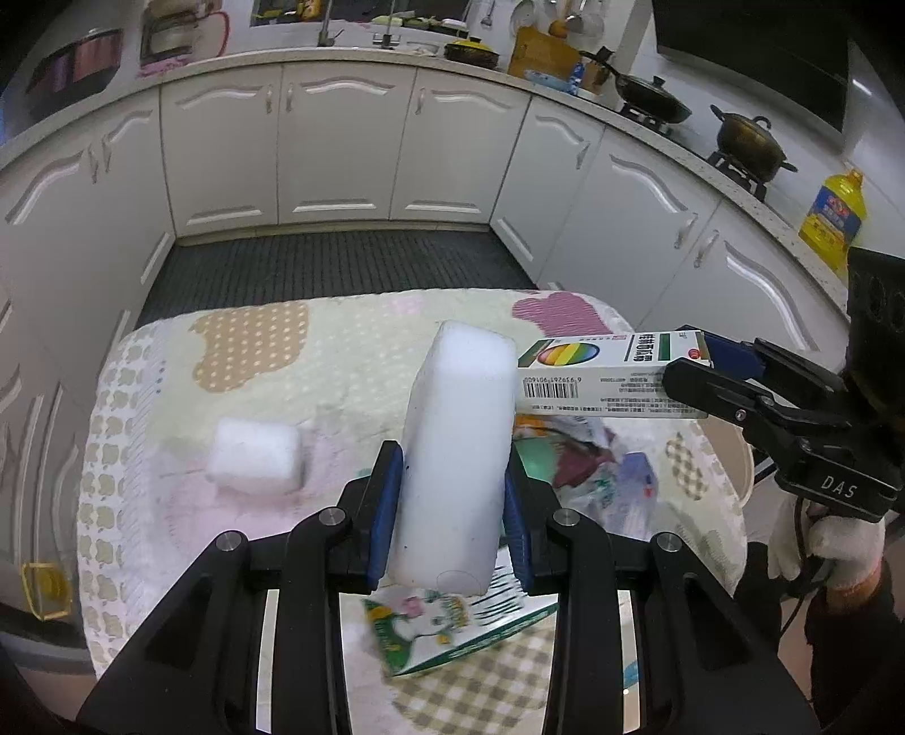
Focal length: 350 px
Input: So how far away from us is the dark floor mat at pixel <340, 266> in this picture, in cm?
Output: Approximately 116.5 cm.
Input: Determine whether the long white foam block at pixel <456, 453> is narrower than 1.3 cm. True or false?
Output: False.
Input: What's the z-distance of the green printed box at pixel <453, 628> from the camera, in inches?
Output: Approximately 5.4 in.
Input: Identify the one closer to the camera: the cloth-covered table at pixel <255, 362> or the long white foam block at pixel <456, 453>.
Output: The long white foam block.
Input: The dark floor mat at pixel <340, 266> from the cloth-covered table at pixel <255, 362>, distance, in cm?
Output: Approximately 100.8 cm.
